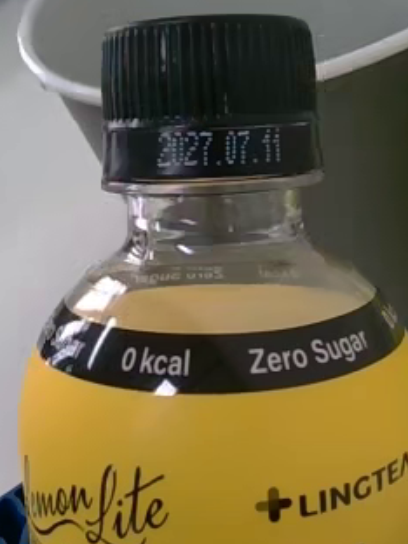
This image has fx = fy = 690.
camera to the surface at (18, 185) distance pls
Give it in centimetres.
60.3 centimetres
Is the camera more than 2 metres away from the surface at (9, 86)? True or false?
false
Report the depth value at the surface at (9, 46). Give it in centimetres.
80.3 centimetres
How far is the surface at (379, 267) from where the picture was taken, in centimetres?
29.1 centimetres
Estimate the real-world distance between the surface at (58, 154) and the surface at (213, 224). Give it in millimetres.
545 millimetres
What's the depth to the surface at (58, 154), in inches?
24.4 inches
